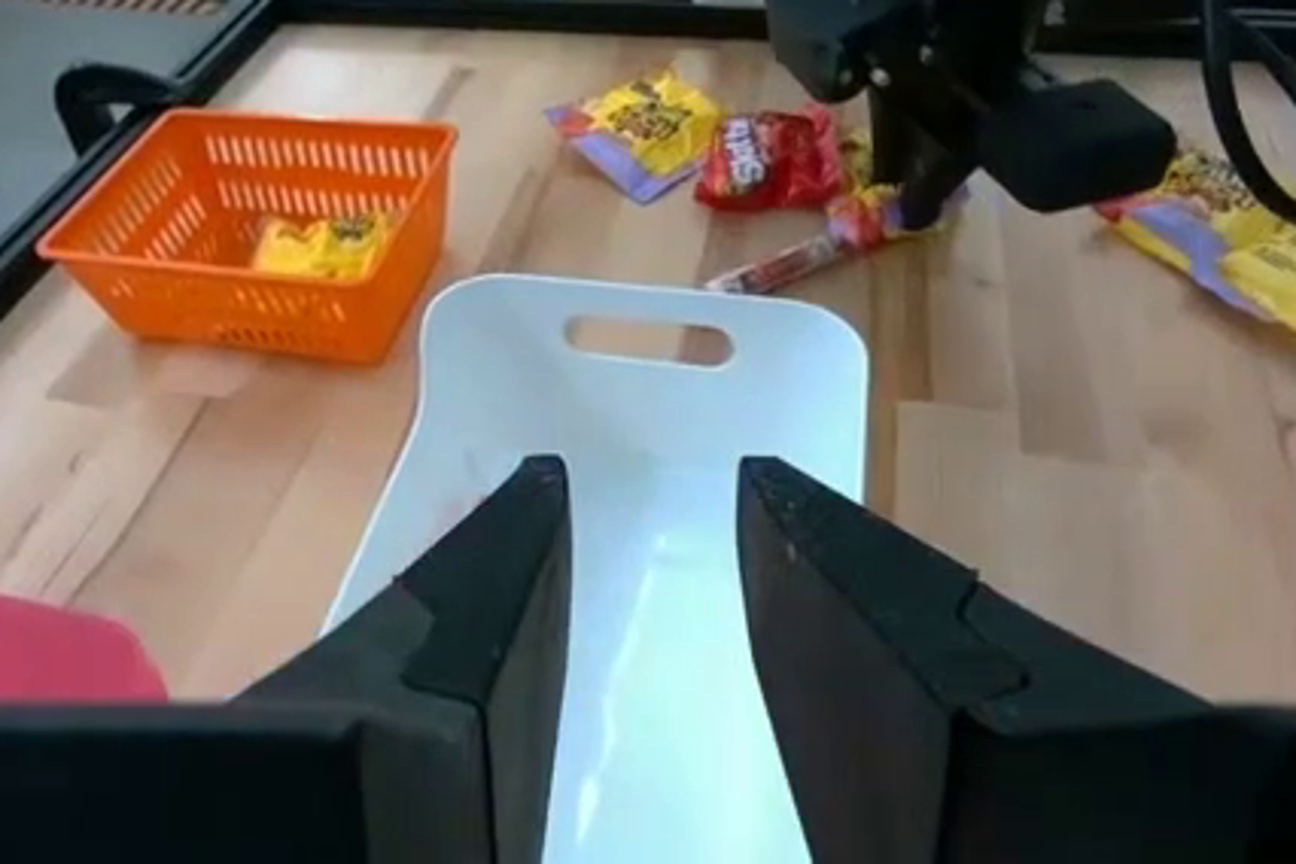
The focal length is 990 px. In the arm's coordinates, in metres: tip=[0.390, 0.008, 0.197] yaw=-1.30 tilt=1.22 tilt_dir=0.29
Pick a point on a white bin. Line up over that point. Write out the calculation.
White bin: pixel (646, 427)
Spot straight below the gripper: below the picture
Offset right in the picture ≈ 0.007 m
Offset up in the picture ≈ 0.175 m
Picture right, in the arm's axes = (cos(yaw), sin(yaw)) = (cos(-1.30), sin(-1.30)) = (0.267, -0.964)
Picture up, in the arm's axes = (-sin(yaw), cos(yaw)) = (0.964, 0.267)
Move = offset right × picture right + offset up × picture up = 0.007 × (0.267, -0.964) + 0.175 × (0.964, 0.267) = (0.171, 0.040) m
Target = tip + move = (0.390, 0.008) + (0.171, 0.040) = (0.561, 0.048) m
Distance to move = √(0.171² + 0.040²) = 0.176 m
Already lined up (within 0.02 m)? 0.176 ≥ 0.02, so no
